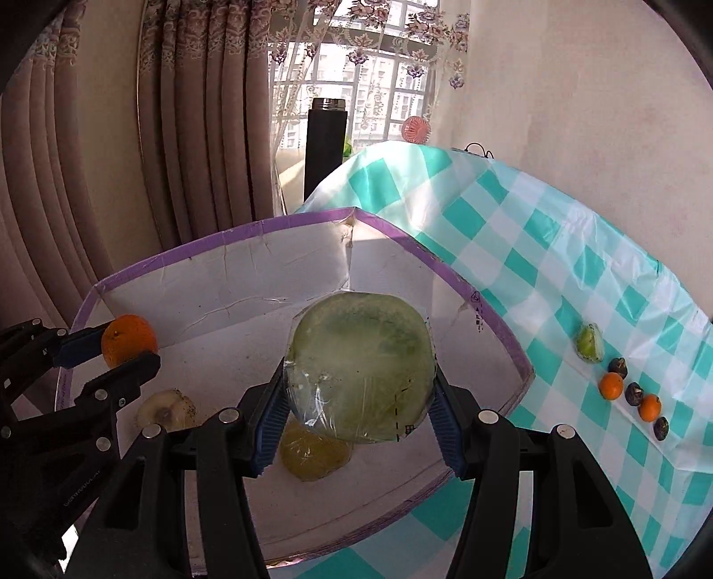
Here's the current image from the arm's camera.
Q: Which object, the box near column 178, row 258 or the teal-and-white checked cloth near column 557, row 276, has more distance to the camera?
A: The teal-and-white checked cloth
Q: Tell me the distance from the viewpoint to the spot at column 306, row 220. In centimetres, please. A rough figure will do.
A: ~27 cm
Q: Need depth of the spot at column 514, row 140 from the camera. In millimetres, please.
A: ~673 mm
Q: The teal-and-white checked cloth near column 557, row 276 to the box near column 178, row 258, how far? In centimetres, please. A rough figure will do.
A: ~52 cm
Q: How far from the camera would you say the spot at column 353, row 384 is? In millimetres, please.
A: ~92 mm
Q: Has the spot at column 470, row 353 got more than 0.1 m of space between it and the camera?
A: Yes
